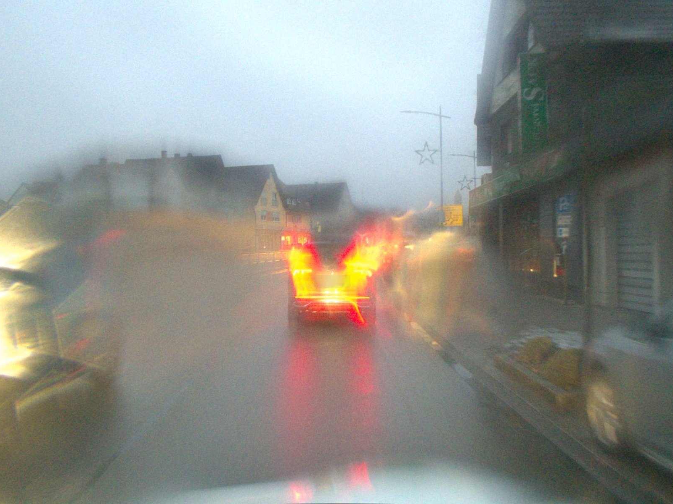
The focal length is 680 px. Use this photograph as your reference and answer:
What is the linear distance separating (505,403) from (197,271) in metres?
21.0

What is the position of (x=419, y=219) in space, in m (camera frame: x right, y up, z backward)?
(6.07, 2.32, -49.97)

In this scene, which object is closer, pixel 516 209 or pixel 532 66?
pixel 532 66

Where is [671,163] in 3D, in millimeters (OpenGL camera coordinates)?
(5924, 1493, -12010)

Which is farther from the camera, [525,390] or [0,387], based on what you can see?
[525,390]

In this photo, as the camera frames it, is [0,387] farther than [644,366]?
Yes

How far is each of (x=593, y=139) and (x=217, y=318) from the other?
368 inches

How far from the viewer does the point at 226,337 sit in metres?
11.3

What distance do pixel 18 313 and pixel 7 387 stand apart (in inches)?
22.7

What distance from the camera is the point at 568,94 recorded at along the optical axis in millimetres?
7640

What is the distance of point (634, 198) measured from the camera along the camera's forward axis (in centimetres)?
1443

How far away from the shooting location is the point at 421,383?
7.72 metres

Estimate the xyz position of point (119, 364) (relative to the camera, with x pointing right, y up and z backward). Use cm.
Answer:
(-240, -119, -752)

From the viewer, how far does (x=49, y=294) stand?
19.5ft

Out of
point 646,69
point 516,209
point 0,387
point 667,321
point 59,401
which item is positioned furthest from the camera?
point 516,209

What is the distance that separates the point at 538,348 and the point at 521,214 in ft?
53.3

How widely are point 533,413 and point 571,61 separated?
12.0 ft

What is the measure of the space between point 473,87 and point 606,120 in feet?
4.71

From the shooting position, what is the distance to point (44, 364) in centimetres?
533

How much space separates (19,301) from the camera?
216 inches

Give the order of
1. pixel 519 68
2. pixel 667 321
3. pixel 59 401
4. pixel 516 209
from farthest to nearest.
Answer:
pixel 516 209, pixel 519 68, pixel 59 401, pixel 667 321

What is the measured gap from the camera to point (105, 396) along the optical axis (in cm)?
681

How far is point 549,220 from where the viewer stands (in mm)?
16290
